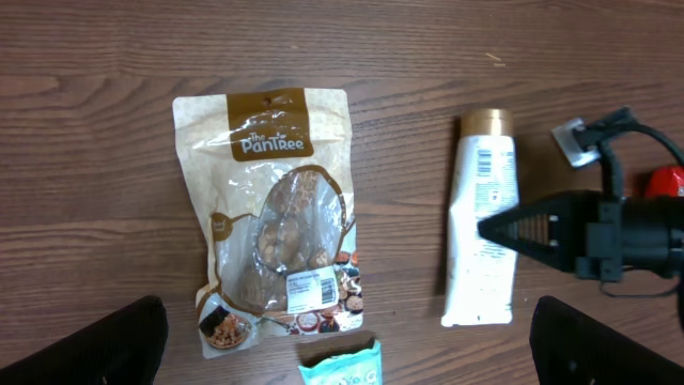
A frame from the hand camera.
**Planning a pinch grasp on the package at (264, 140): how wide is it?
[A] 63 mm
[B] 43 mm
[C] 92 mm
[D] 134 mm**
D

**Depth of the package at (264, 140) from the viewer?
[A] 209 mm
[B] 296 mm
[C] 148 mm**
B

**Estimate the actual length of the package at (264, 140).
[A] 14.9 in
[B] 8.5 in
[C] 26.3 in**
B

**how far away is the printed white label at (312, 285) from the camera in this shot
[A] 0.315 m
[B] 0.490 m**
A

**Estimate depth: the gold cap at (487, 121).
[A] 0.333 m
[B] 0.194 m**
A

